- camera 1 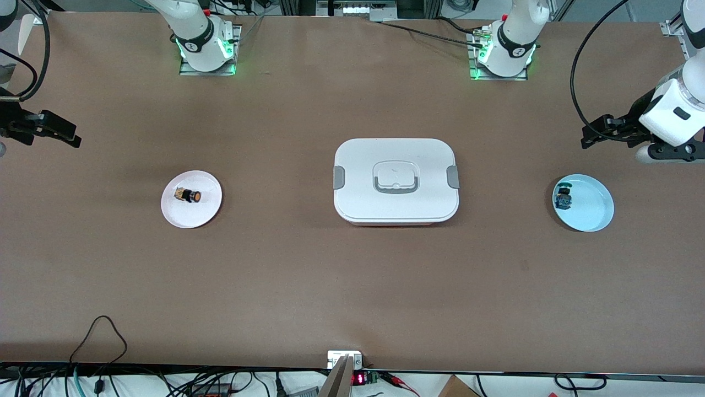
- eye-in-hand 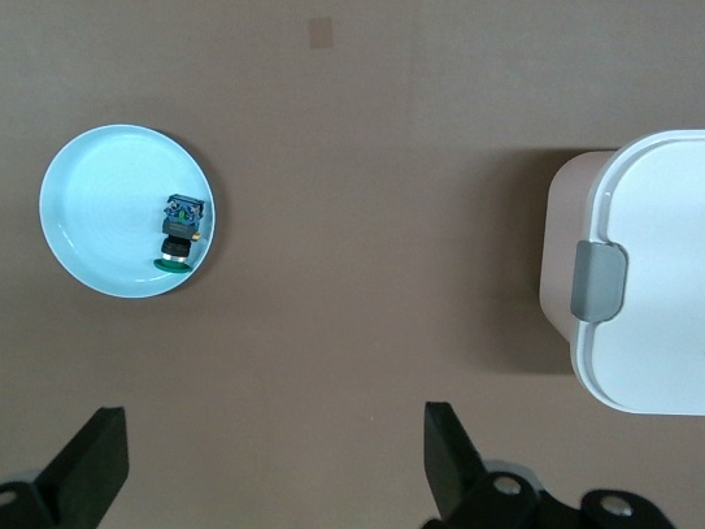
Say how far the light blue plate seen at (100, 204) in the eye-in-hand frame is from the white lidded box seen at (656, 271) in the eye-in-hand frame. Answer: About 523 mm.
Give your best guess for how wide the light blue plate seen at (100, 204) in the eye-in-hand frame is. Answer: About 186 mm.
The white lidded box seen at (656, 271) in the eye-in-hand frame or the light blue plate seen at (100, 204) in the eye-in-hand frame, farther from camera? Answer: The light blue plate.
